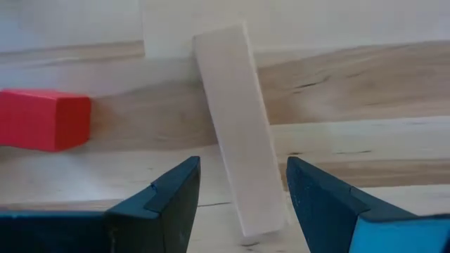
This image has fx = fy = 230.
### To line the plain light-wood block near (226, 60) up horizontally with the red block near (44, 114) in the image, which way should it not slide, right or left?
Right

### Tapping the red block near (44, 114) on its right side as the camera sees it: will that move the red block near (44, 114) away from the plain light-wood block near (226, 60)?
Yes

